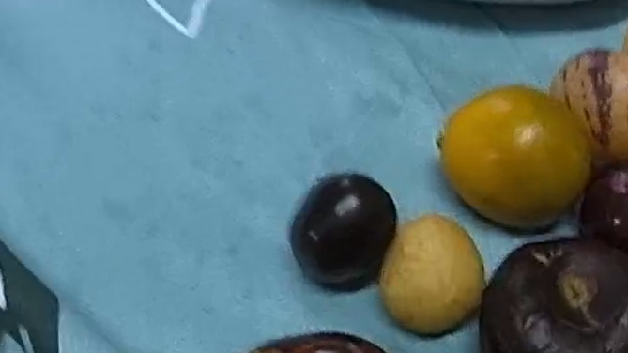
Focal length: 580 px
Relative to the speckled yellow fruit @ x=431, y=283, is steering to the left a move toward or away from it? away from
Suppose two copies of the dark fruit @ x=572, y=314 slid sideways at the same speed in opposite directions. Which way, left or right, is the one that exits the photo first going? right
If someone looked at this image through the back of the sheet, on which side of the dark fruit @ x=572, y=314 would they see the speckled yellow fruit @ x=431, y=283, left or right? right
